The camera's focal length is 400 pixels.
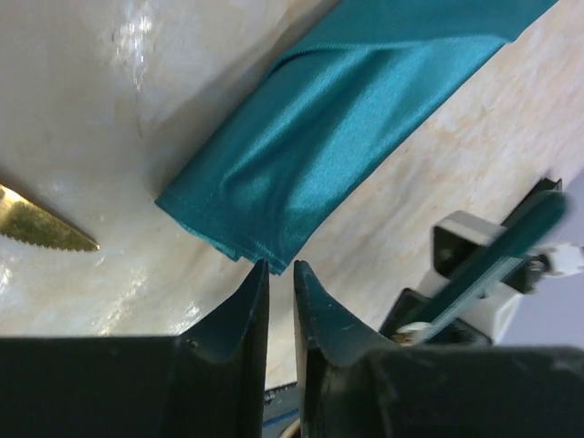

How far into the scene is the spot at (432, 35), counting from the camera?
around 151 millimetres

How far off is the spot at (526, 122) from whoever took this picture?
around 372 millimetres

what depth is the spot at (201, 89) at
around 129 millimetres

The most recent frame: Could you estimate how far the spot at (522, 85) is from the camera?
around 308 millimetres

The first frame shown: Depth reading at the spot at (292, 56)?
around 138 millimetres

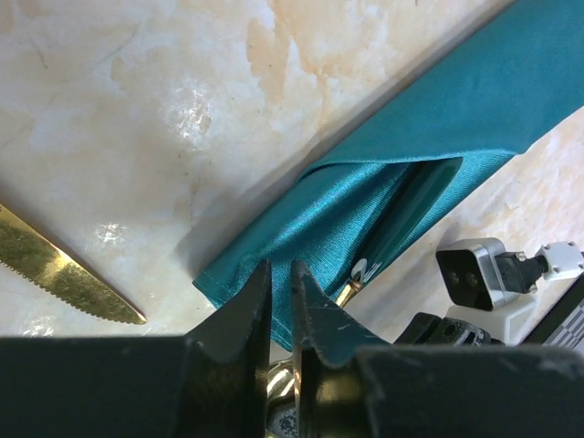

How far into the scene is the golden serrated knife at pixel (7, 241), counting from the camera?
around 114 millimetres

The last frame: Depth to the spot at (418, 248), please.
around 260 millimetres

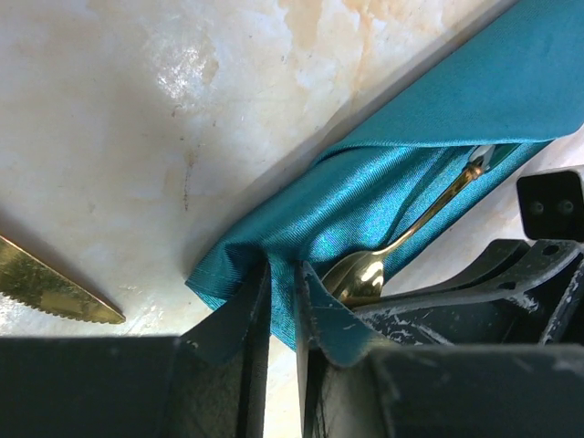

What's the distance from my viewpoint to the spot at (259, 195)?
around 131 millimetres

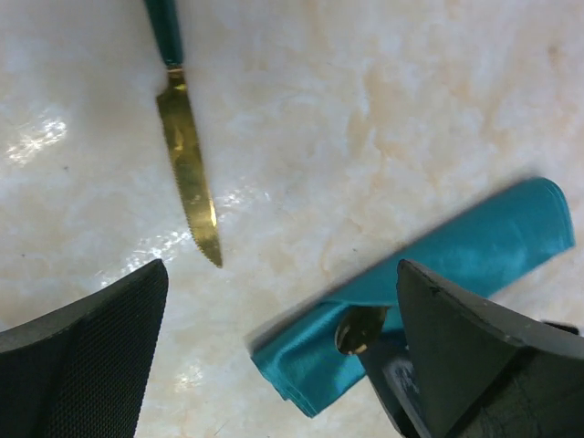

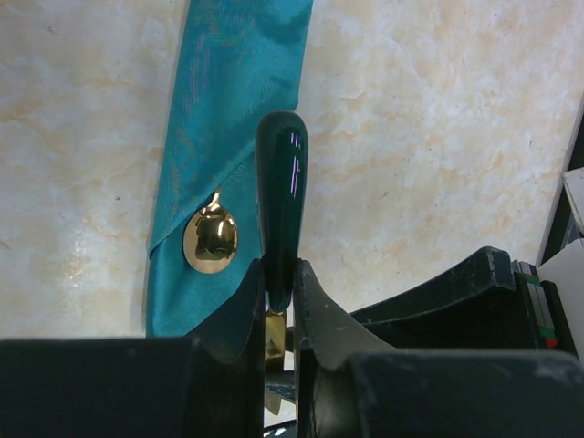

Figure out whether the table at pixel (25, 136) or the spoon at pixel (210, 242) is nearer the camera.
the table

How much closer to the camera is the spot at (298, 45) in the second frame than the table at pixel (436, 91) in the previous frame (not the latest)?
100 millimetres

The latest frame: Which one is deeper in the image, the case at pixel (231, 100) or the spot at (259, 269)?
the case at pixel (231, 100)

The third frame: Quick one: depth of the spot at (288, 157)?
around 128 millimetres

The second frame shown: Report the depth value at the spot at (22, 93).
around 100 millimetres

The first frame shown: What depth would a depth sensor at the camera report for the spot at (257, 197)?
around 163 millimetres

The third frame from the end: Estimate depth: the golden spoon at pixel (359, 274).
around 159 millimetres

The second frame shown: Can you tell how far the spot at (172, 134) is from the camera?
around 128 millimetres

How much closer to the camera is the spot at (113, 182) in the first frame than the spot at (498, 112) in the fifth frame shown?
285 millimetres

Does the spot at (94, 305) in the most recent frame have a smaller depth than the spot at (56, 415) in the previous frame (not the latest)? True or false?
false

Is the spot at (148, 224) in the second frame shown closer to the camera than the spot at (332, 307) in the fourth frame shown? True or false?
true

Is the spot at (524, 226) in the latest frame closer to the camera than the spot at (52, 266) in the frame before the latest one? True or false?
false

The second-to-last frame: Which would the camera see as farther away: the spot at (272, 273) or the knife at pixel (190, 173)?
the spot at (272, 273)

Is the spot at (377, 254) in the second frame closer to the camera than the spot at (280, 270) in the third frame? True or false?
false

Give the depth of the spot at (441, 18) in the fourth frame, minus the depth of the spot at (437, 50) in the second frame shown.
41 millimetres

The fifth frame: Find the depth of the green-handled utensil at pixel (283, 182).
around 125 millimetres

